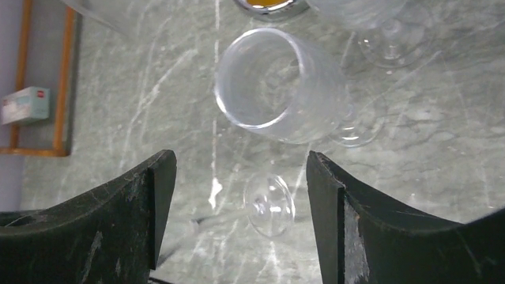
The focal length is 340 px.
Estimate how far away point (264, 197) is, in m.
0.386
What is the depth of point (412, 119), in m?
0.311
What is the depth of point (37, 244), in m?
0.056
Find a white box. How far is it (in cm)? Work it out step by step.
Location: (25, 104)
Endpoints: (25, 88), (25, 123)
Span in pixels = 123 − 88 = 35 px
Actual span ≈ 6.3 cm
Depth = focal length × actual span / span in pixels = 340 × 6.3 / 35 = 61.2 cm
